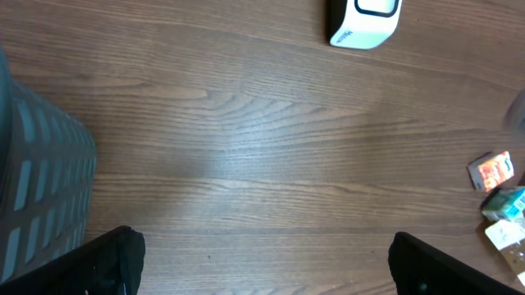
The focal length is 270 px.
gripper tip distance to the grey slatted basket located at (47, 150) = 17 centimetres
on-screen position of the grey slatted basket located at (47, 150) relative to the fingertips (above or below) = above
